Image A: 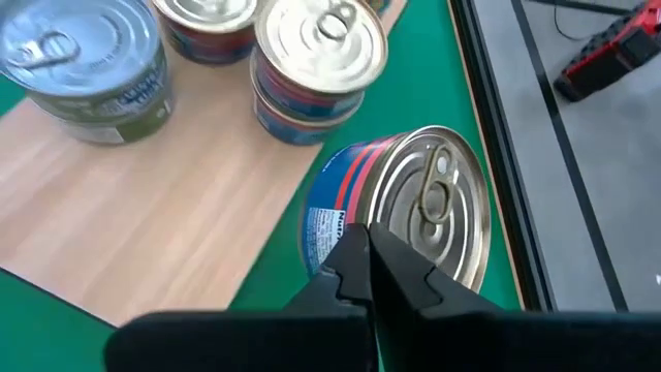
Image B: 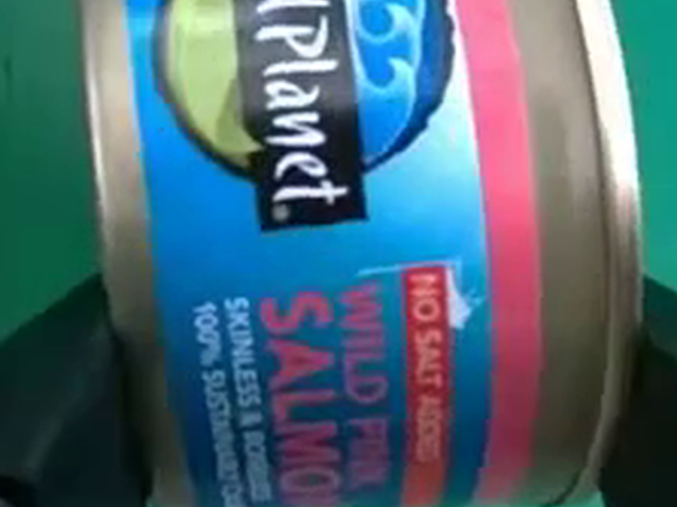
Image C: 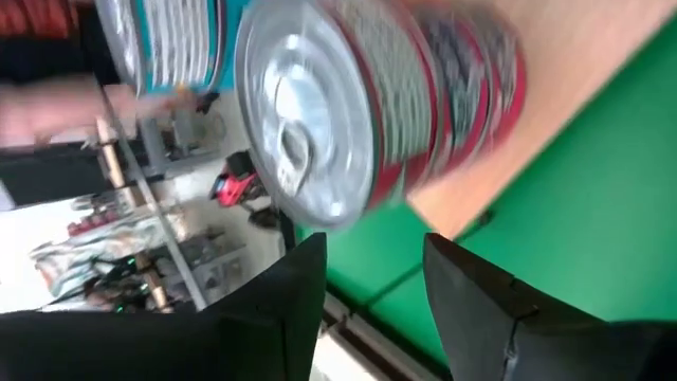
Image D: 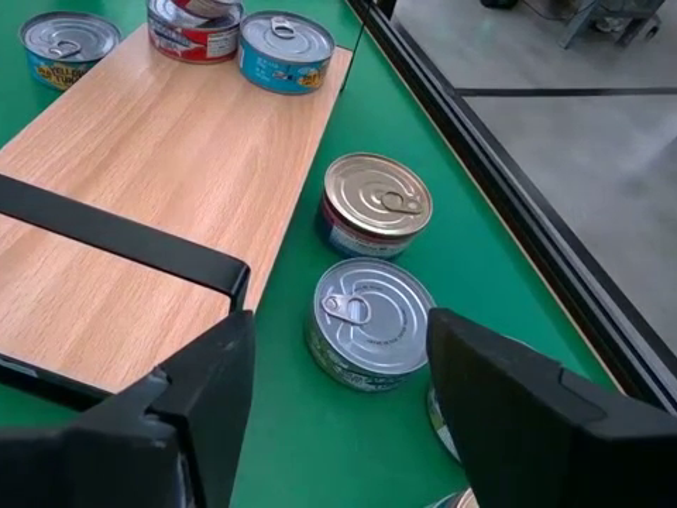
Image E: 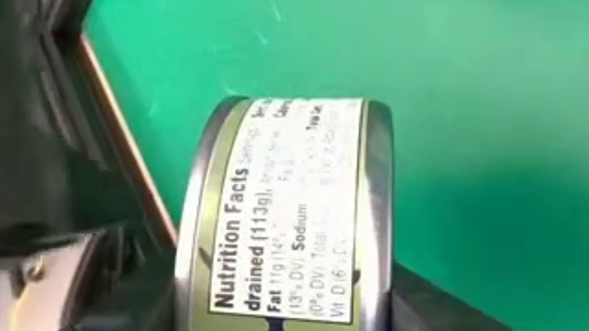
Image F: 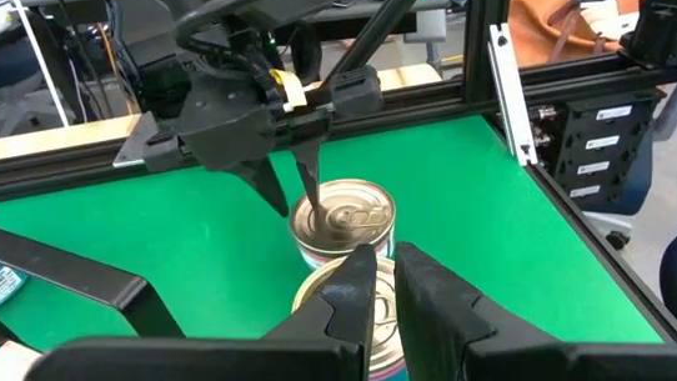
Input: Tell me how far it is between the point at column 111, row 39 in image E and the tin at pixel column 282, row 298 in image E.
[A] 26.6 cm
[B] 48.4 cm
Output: A
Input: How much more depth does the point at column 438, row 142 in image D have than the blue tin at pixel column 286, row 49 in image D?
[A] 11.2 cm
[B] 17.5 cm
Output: A
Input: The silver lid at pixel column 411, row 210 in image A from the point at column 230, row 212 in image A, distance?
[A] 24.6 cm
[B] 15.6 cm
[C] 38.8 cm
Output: B
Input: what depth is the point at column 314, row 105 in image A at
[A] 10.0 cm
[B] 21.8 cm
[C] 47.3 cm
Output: B
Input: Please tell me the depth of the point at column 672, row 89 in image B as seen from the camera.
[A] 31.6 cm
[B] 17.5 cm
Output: B
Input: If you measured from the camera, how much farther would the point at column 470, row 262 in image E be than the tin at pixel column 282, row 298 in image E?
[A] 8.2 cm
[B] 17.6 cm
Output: A
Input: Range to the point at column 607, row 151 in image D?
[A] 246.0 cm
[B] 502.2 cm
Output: A
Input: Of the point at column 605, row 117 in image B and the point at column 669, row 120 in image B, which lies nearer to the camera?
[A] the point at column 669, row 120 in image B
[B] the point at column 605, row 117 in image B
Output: B
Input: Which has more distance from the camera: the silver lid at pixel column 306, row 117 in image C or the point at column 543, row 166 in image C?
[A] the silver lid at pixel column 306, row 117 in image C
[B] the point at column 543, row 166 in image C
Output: B
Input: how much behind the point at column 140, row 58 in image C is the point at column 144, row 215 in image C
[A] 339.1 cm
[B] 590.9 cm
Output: A
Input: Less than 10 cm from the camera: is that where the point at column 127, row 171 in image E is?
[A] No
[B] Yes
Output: A
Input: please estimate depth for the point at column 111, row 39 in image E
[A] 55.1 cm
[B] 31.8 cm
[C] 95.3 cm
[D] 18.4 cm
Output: B
